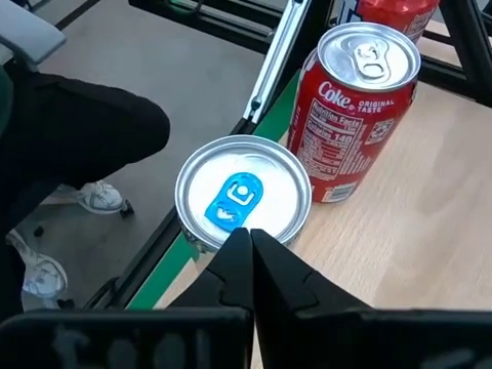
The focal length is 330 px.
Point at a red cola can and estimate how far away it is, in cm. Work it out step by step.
Position in the image: (363, 63)
Edges: (299, 79), (388, 136)
Apparent span = √((388 − 299)² + (136 − 79)²) = 106 px
True span ≈ 6.0 cm
Depth = focal length × true span / apparent span = 330 × 6.0 / 106 = 18.7 cm
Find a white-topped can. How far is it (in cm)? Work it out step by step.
Position in the image: (242, 185)
Edges: (176, 198), (308, 185)
Apparent span = √((308 − 176)² + (198 − 185)²) = 133 px
True span ≈ 5.3 cm
Depth = focal length × true span / apparent span = 330 × 5.3 / 133 = 13.2 cm
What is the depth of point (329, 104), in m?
0.177
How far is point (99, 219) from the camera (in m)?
1.136
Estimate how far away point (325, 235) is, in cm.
25.3
